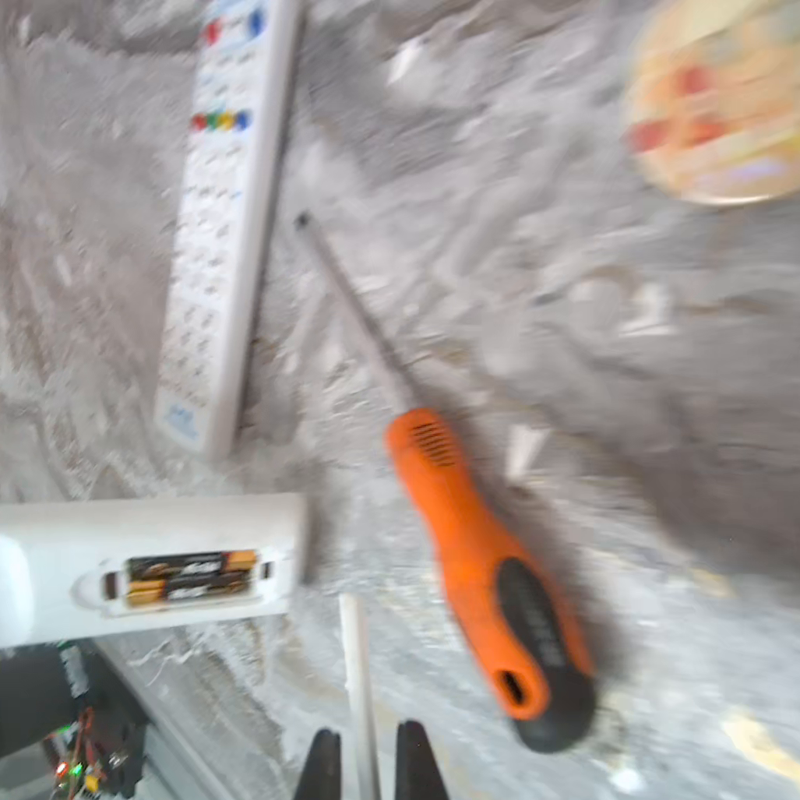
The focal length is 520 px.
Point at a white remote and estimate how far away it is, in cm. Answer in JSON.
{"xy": [235, 114], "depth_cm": 21.0}
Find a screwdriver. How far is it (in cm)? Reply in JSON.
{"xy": [511, 611], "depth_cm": 14.1}
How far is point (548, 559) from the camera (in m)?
0.161
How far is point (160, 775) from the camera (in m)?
0.348
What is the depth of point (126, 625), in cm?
19.0
